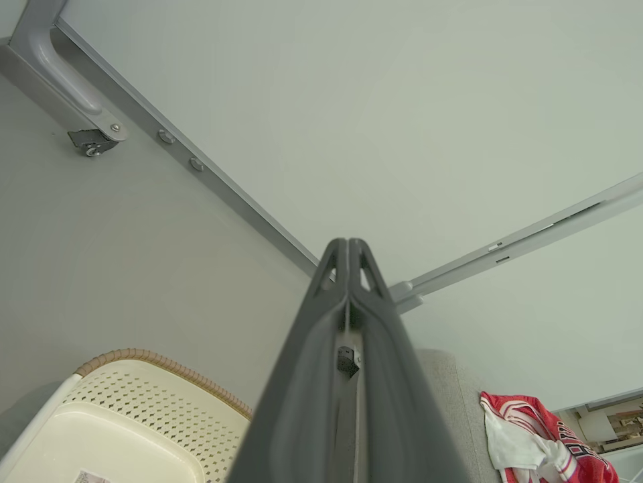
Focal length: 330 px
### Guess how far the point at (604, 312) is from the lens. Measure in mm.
approx. 874 mm

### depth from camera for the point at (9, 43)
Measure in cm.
approx. 46.5 cm

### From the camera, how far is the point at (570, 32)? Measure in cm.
approx. 48.1 cm

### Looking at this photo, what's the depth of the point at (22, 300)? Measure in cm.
approx. 42.1 cm

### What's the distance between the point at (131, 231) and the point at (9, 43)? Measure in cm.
approx. 32.3 cm

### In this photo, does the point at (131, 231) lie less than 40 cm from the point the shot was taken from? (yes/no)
no

